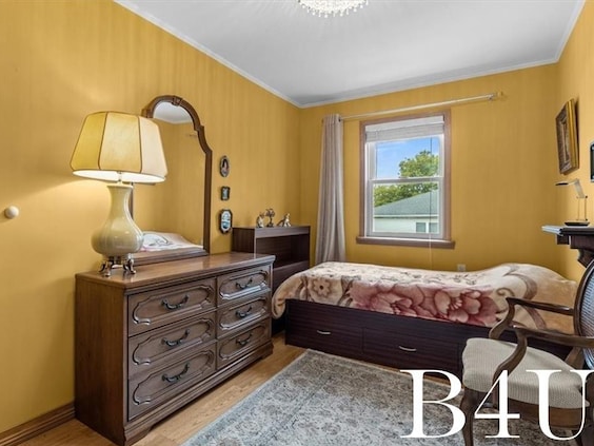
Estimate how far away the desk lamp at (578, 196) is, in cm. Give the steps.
Edges: (569, 179), (579, 225)
Physical size ~ 31.3 cm
Apparent size = sqrt((579 - 569)**2 + (225 - 179)**2) = 47 px
Focal length ~ 340 px
Distance = focal length * physical size / apparent size = 340 * 31.3 / 47 = 226.4 cm
